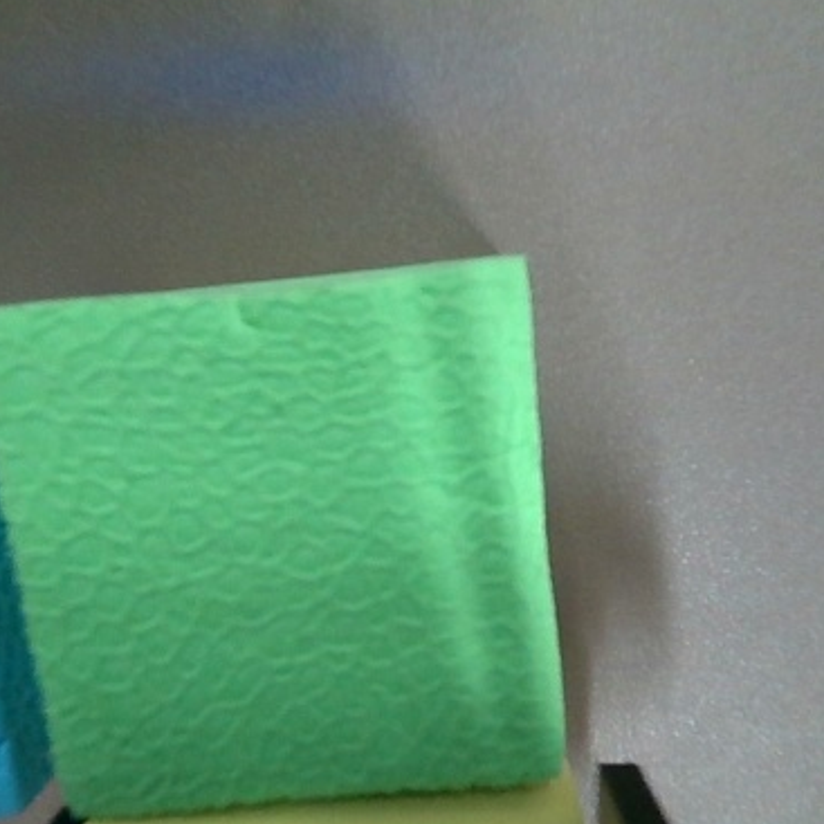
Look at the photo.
the green block width: 57 mm
the green block distance from viewpoint: 93 mm
